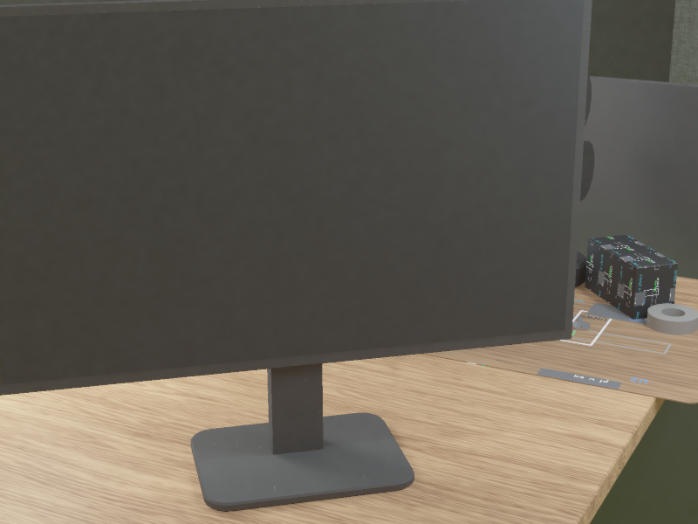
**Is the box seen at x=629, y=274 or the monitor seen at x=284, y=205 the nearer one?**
Going with the monitor.

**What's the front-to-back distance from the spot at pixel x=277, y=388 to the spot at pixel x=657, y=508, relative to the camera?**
Approximately 2.8 feet.

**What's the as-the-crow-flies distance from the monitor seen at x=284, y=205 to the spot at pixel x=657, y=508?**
Approximately 4.0 feet.

